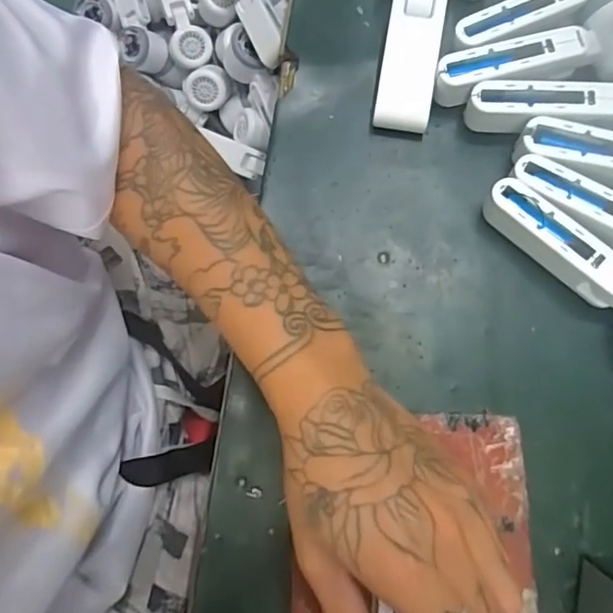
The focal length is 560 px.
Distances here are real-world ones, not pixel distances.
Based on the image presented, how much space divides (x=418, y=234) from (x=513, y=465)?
6.13 inches

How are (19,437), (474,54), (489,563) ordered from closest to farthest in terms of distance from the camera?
(489,563)
(19,437)
(474,54)

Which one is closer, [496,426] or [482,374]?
[496,426]

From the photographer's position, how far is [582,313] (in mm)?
379

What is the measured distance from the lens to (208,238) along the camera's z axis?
312mm

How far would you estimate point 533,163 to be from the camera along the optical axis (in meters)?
0.35

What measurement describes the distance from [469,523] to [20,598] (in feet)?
0.82

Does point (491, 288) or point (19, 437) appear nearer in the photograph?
point (19, 437)

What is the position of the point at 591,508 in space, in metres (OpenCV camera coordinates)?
(0.175, 0.119, 0.367)

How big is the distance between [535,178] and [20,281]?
1.035ft

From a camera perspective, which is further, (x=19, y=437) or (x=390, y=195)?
(x=390, y=195)

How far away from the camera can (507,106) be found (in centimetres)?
35.8

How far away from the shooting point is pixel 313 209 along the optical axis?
39.8cm

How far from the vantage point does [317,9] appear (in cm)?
40.7

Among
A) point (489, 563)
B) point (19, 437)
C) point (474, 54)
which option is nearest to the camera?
point (489, 563)

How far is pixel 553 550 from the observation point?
0.36 m

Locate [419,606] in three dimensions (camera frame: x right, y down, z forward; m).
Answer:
(0.046, 0.119, 0.251)

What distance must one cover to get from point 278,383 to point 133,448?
9.91 inches

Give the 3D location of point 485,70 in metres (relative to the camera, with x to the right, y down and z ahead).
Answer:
(0.122, -0.162, 0.359)

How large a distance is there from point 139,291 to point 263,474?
23.8 centimetres

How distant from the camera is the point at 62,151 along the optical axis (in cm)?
26.6

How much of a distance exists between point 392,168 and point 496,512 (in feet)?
0.75

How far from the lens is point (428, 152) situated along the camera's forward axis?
0.40 metres
